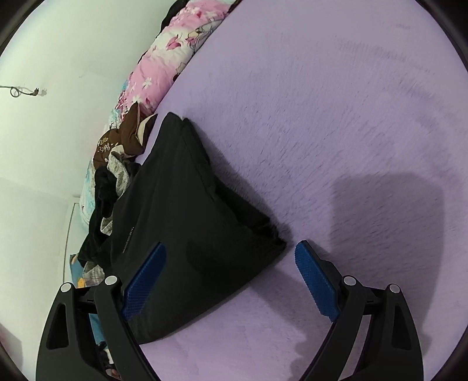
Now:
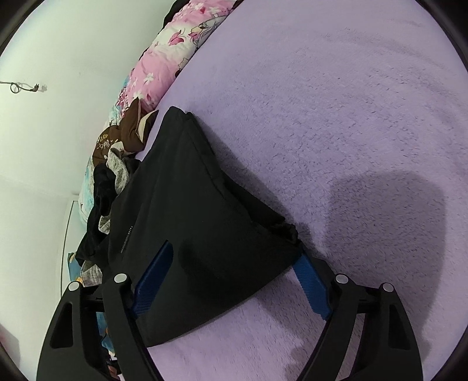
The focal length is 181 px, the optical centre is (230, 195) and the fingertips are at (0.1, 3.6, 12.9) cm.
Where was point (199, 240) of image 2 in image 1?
[199, 242]
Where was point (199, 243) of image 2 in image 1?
[199, 244]
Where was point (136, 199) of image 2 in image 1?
[137, 202]
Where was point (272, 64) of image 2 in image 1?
[264, 73]
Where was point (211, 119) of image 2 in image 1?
[206, 125]
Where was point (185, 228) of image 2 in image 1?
[181, 228]
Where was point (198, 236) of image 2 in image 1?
[197, 238]
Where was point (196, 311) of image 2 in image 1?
[192, 308]
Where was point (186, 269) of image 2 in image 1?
[181, 271]
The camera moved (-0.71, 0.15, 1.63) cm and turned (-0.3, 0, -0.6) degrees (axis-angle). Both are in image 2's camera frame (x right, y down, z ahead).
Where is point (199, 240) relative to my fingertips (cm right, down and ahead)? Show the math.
Match in image 1: (199, 242)
Lens distortion: small
With the camera's turn undone = (199, 242) rotated by (0.3, 0, 0.6) degrees = (199, 241)
Shift in y = 241 − 240 = 1 px, too small to triangulate
Estimated depth ≈ 14.3 cm
Right of the camera ≈ -2.5 cm
Down from the camera ≈ 3.7 cm
Offset = (right, down, depth) − fingertips = (-2.5, 3.7, 14.3) − (0.1, 3.6, 12.9) = (-2.6, 0.1, 1.4) cm
Between the fingers? maybe
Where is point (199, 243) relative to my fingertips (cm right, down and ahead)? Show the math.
Match in image 1: (199, 244)
Lens distortion: small
With the camera's turn undone = (199, 244) rotated by (0.3, 0, 0.6) degrees = (199, 243)
Shift in x = 199 − 199 = 0 px, too small to triangulate
Estimated depth ≈ 14.3 cm
Right of the camera = (x − centre x) × depth / focal length = (199 − 230) × 14.3 / 181 = -2.4 cm
Down from the camera = (y − centre y) × depth / focal length = (243 − 195) × 14.3 / 181 = 3.8 cm
Offset = (right, down, depth) − fingertips = (-2.4, 3.8, 14.3) − (0.1, 3.6, 12.9) = (-2.5, 0.2, 1.4) cm
Between the fingers? maybe
